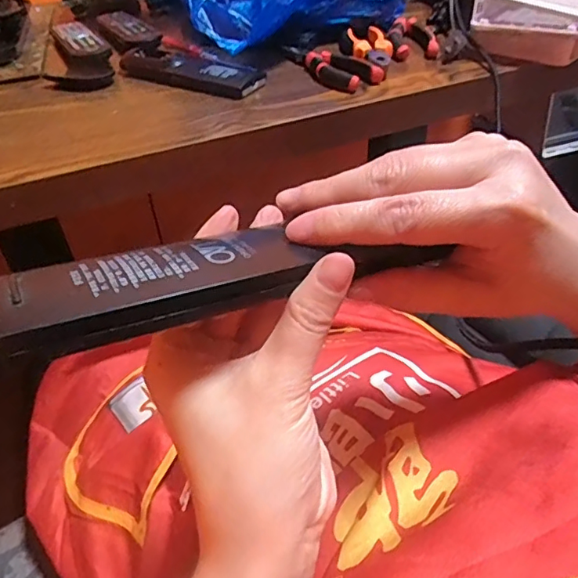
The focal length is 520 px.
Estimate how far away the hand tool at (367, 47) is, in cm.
62.7
